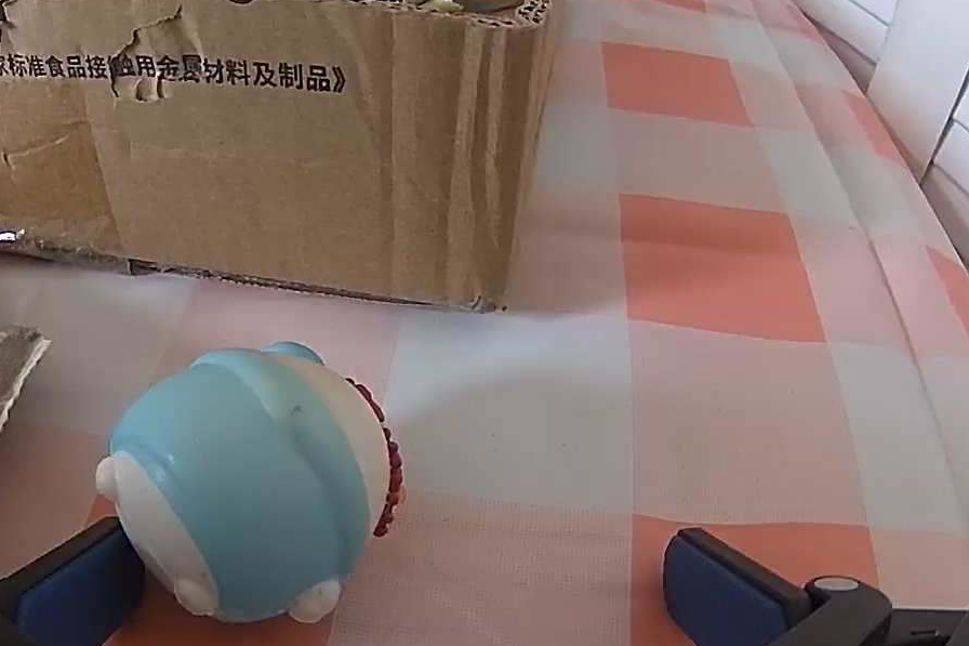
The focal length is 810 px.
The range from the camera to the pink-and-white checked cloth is 8 in.
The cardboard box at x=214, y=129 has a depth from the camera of 7 in.
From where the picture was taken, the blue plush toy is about 5 in away.
